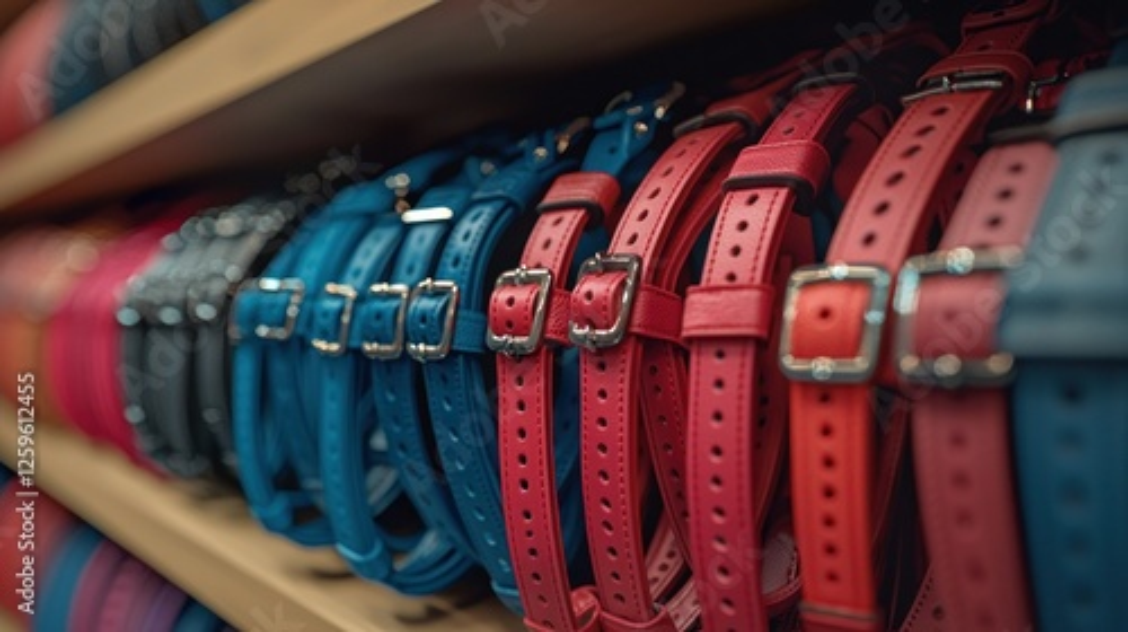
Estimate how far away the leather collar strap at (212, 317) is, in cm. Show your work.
Opposite edges: (290, 198), (224, 463)
Physical span ≈ 22.0 cm
Span in pixels = √((290 - 224)² + (463 - 198)²) = 273 px
Focal length ≈ 850 px
Depth = focal length · physical span / span in pixels = 850 · 22.0 / 273 = 68.5 cm
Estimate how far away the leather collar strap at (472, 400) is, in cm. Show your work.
Opposite edges: (556, 132), (499, 599)
Physical span ≈ 25.5 cm
Span in pixels = √((556 - 499)² + (599 - 132)²) = 470 px
Depth = focal length · physical span / span in pixels = 850 · 25.5 / 470 = 46.1 cm
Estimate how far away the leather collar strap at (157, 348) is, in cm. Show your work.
Opposite edges: (148, 227), (176, 474)
Physical span ≈ 21.8 cm
Span in pixels = √((176 - 148)² + (474 - 227)²) = 249 px
Depth = focal length · physical span / span in pixels = 850 · 21.8 / 249 = 74.4 cm
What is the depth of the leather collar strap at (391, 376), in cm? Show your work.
Opposite edges: (420, 158), (417, 595)
Physical span ≈ 27.8 cm
Span in pixels = √((420 - 417)² + (595 - 158)²) = 437 px
Depth = focal length · physical span / span in pixels = 850 · 27.8 / 437 = 54.1 cm
